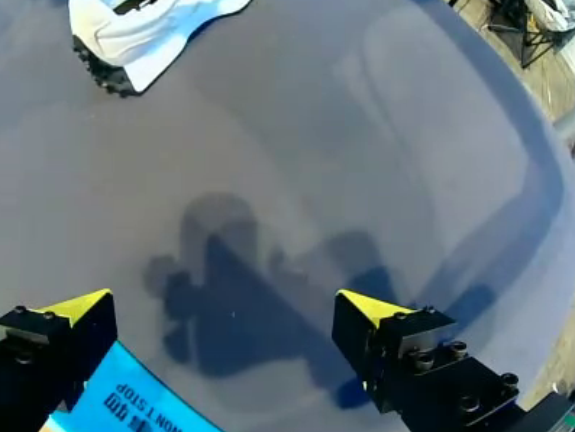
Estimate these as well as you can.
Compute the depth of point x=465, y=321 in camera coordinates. 31.0 cm
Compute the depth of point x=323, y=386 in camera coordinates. 27.5 cm
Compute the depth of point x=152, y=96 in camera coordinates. 27.4 cm
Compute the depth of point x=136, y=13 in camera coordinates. 19.7 cm
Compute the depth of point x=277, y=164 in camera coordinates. 28.8 cm
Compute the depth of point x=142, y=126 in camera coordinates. 26.9 cm
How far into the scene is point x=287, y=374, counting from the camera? 27.1 cm
